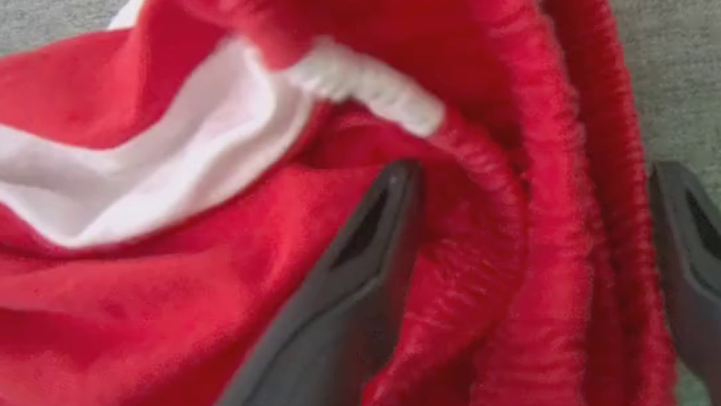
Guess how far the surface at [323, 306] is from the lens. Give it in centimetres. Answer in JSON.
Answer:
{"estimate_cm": 8.2}
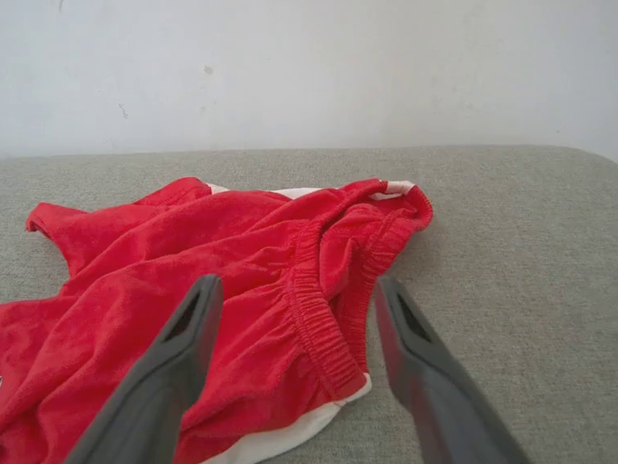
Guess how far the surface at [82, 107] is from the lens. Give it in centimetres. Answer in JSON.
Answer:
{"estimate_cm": 51.0}
